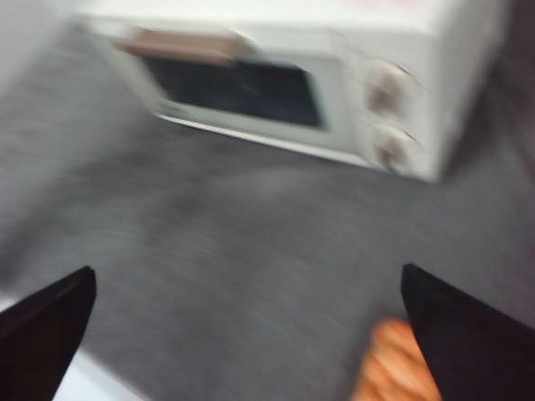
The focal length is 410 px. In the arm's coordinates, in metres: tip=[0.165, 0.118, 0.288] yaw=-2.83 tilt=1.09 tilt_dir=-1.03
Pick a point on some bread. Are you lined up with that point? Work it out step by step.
Bread: pixel (399, 364)
Where the gripper would land if lowered vertically: below the image
Gap right in the image ~ 0.020 m
Gap up in the image ~ 0.028 m
Image right, in the arm's axes = (cos(yaw), sin(yaw)) = (cos(-2.83), sin(-2.83)) = (-0.952, -0.307)
Image up, in the arm's axes = (-sin(yaw), cos(yaw)) = (0.307, -0.952)
Move = gap right * image right + gap up * image up = 0.020 * (-0.952, -0.307) + 0.028 * (0.307, -0.952) = (-0.010, -0.033) m
Target = tip + move = (0.165, 0.118) + (-0.010, -0.033) = (0.155, 0.085) m
Distance to move = sqrt((-0.010)**2 + (-0.033)**2) = 0.034 m
Lined up (within 0.02 m)? 0.034 >= 0.02, so no
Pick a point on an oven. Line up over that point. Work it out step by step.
Oven: pixel (314, 62)
Where the gripper would land if lowered vertically: below the image
Gap right in the image ~ 0.014 m
Gap up in the image ~ 0.214 m
Image right, in the arm's axes = (cos(yaw), sin(yaw)) = (cos(-2.83), sin(-2.83)) = (-0.952, -0.307)
Image up, in the arm's axes = (-sin(yaw), cos(yaw)) = (0.307, -0.952)
Move = gap right * image right + gap up * image up = 0.014 * (-0.952, -0.307) + 0.214 * (0.307, -0.952) = (0.052, -0.208) m
Target = tip + move = (0.165, 0.118) + (0.052, -0.208) = (0.217, -0.090) m
Distance to move = sqrt(0.052**2 + (-0.208)**2) = 0.214 m
Lined up to begin with (within 0.02 m)? 0.214 >= 0.02, so no
